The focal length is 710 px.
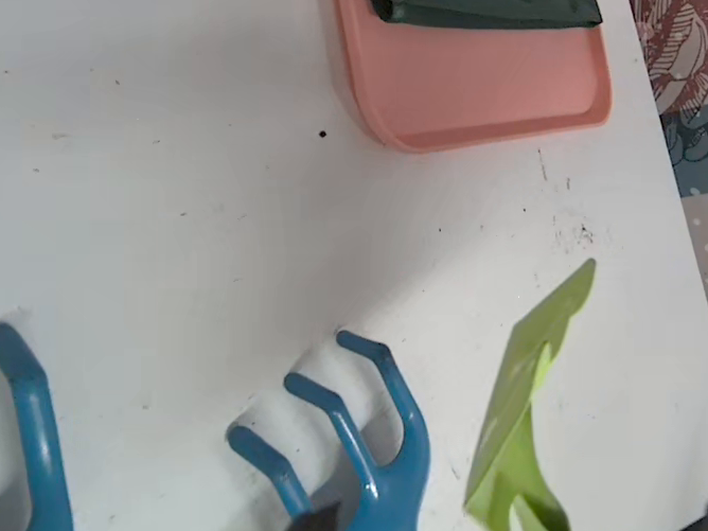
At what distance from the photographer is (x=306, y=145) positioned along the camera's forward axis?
33.5cm

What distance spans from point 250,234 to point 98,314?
2.52 inches

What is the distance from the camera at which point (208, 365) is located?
0.978ft

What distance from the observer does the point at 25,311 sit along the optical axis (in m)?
0.259

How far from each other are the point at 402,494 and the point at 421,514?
43mm

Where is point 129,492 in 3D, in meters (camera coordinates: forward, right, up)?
(0.278, -0.069, -0.067)

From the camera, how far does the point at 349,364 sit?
345 mm

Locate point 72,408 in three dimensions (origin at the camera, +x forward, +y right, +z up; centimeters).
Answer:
(26.8, -8.5, -3.9)

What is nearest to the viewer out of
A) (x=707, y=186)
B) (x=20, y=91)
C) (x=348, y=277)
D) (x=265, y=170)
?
(x=20, y=91)

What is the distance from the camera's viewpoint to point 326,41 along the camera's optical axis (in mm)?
345

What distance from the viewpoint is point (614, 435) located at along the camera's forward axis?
1.640 feet

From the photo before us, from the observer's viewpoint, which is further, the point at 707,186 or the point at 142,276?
the point at 707,186

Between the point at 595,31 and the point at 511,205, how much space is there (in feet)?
0.583

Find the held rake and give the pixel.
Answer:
(531,390)

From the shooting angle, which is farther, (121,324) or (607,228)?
(607,228)

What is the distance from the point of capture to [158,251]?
287 millimetres

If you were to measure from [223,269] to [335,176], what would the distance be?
70 millimetres

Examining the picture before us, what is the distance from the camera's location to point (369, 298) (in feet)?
1.163
